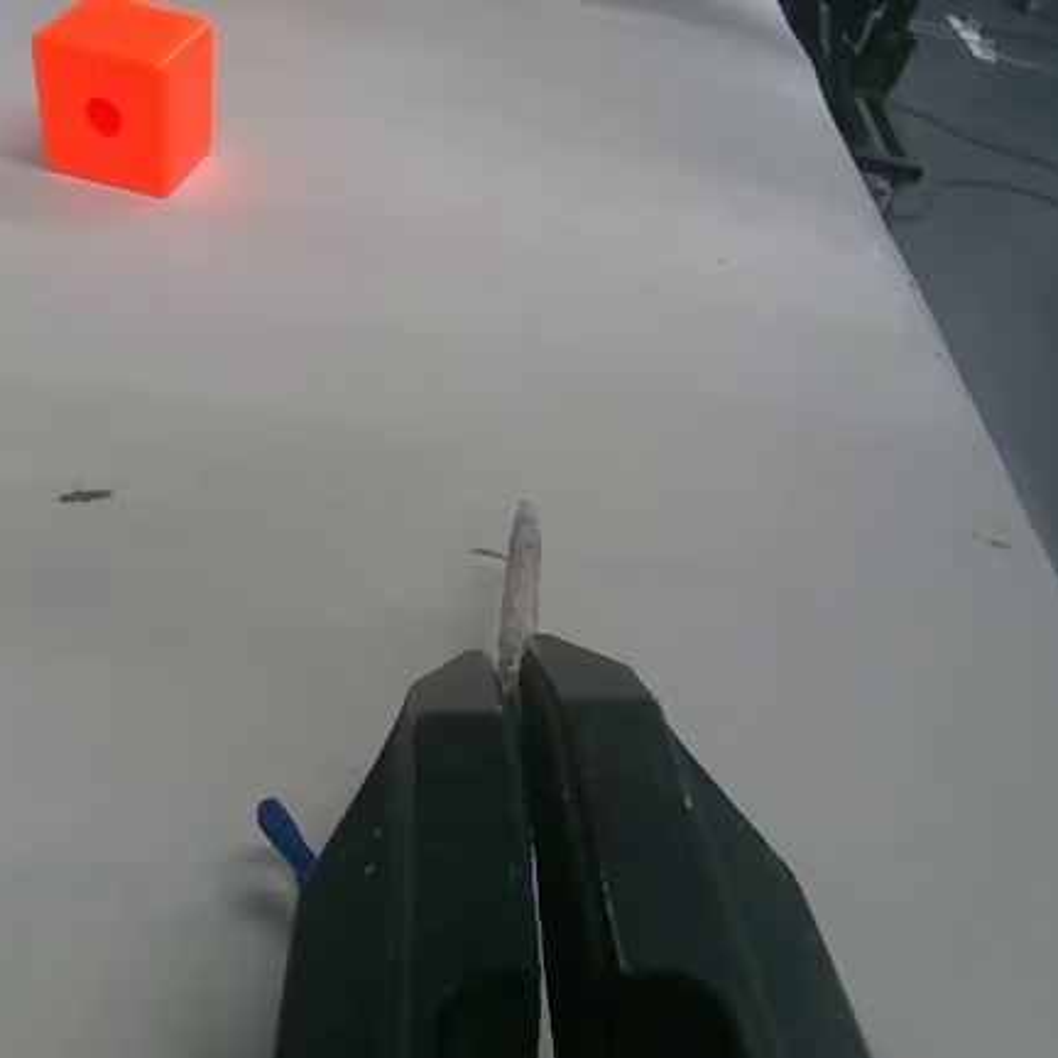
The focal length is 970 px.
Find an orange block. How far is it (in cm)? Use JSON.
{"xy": [126, 67], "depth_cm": 19.1}
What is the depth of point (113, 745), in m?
0.116
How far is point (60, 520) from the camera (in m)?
0.141
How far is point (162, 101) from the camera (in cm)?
19.5
